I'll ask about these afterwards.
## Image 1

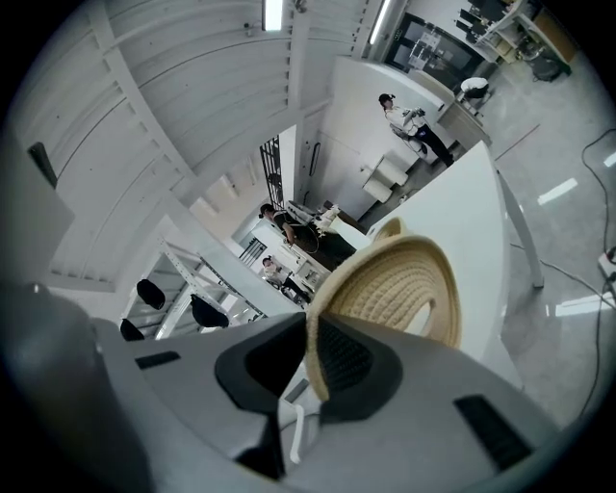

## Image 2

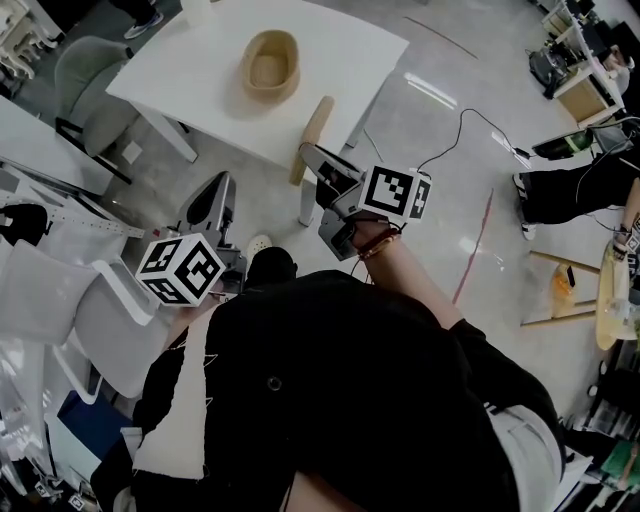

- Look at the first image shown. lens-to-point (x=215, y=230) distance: 674 centimeters
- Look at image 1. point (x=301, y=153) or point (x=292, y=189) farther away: Point (x=292, y=189)
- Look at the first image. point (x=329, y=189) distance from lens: 479 centimeters
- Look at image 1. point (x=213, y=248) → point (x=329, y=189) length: 436 centimeters
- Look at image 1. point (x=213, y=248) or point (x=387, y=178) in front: Point (x=213, y=248)
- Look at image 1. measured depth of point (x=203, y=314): 64 centimeters
